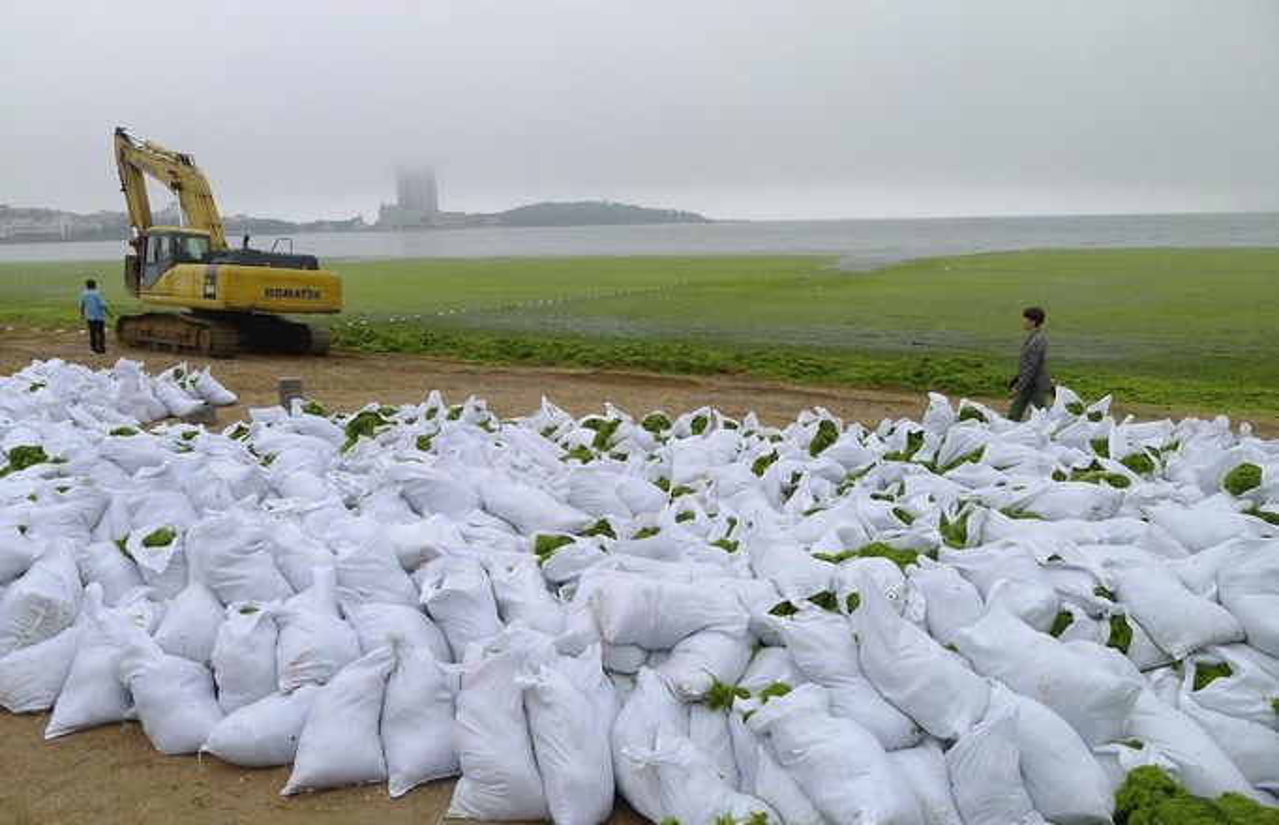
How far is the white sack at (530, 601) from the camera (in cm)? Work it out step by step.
Opposite edges: (501, 558), (547, 635)
Physical span ≈ 33.9 cm
Span in the image = sqrt((547 - 501)^2 + (635 - 558)^2) = 90 px
Focal length ≈ 980 px
Distance from the camera = focal length * physical span / span in the image = 980 * 33.9 / 90 = 369.1 cm
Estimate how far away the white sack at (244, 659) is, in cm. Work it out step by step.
Opposite edges: (240, 604), (238, 708)
Physical span ≈ 37.3 cm
Span in the image = sqrt((240 - 238)^2 + (708 - 604)^2) = 104 px
Distance from the camera = focal length * physical span / span in the image = 980 * 37.3 / 104 = 351.5 cm
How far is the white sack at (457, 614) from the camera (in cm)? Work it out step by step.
Opposite edges: (438, 558), (486, 639)
Physical span ≈ 35.1 cm
Span in the image = sqrt((486 - 438)^2 + (639 - 558)^2) = 94 px
Distance from the camera = focal length * physical span / span in the image = 980 * 35.1 / 94 = 365.9 cm
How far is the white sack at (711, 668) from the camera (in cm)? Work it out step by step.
Opposite edges: (664, 680), (755, 641)
Physical span ≈ 33.0 cm
Span in the image = sqrt((755 - 664)^2 + (680 - 641)^2) = 99 px
Distance from the camera = focal length * physical span / span in the image = 980 * 33.0 / 99 = 326.7 cm
